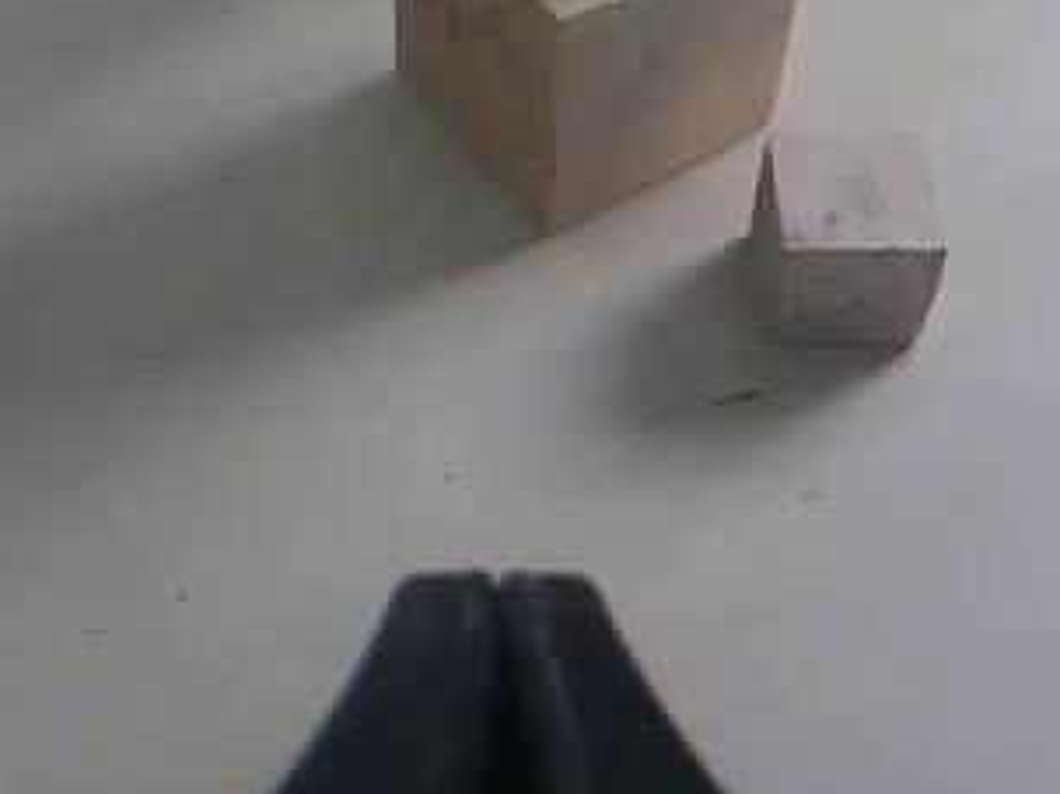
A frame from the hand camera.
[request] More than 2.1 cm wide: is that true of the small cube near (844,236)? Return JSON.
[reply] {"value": true}
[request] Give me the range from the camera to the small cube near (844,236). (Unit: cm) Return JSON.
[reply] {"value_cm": 42.1}
